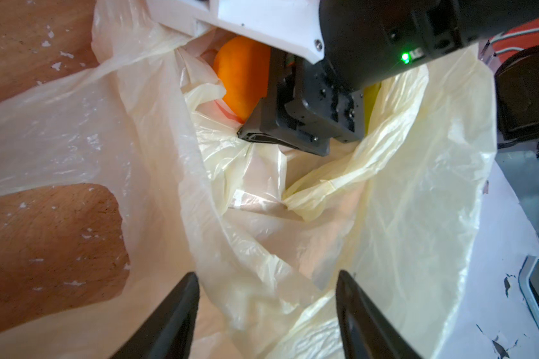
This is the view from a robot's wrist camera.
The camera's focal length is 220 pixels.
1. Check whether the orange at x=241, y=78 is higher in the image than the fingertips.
Yes.
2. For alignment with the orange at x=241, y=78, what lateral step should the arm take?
Looks like 1.7cm to the left.
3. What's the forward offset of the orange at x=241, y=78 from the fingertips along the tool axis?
Around 11.9cm to go.
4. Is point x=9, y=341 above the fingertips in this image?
No.
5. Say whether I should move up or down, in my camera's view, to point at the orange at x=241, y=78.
Camera frame says up.
